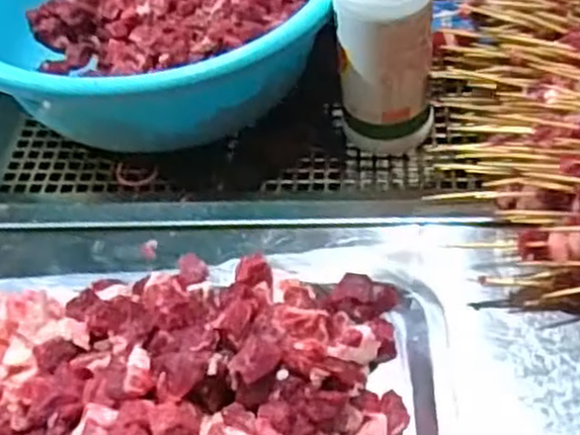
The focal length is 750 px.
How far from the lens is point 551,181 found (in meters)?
0.420

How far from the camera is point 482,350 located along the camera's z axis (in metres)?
0.397

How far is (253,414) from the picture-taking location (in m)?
0.340

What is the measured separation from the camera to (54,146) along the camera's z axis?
1.872ft

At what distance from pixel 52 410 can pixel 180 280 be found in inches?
4.12

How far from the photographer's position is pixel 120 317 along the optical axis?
1.200ft

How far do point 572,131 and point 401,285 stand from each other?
0.130m

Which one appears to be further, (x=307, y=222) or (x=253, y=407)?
(x=307, y=222)

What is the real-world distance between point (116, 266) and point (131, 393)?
0.507 feet

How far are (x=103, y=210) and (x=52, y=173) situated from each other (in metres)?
0.082

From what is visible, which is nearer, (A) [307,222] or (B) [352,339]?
(B) [352,339]

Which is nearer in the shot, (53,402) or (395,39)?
(53,402)

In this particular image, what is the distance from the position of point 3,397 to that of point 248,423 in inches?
5.00

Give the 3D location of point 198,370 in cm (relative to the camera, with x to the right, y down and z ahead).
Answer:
(-4.0, 6.9, 34.2)

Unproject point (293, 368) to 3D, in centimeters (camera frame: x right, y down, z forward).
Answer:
(0.2, 6.9, 34.6)

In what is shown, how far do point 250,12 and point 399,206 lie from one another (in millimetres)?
190

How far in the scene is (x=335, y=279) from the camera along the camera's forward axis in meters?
0.431

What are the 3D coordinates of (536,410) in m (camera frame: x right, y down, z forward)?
(0.127, 0.099, 0.377)

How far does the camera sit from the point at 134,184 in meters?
0.535

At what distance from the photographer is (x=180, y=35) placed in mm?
542

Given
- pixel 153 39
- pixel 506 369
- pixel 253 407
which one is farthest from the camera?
pixel 153 39

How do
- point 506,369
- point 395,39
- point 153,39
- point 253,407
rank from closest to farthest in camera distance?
point 253,407 → point 506,369 → point 395,39 → point 153,39

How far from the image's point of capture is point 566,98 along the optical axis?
0.411 metres
